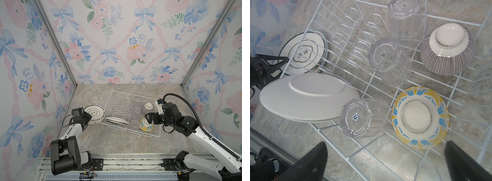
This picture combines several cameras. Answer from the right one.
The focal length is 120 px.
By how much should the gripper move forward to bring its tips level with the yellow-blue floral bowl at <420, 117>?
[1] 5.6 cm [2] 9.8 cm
2
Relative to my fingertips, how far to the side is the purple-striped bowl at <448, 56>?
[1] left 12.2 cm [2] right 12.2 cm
2
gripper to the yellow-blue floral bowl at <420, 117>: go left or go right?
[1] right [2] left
1
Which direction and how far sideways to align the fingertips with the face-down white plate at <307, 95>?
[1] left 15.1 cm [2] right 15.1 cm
1
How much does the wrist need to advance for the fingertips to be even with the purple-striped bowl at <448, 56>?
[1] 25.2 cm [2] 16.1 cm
2
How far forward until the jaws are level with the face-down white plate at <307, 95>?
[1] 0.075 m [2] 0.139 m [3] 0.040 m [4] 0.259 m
2
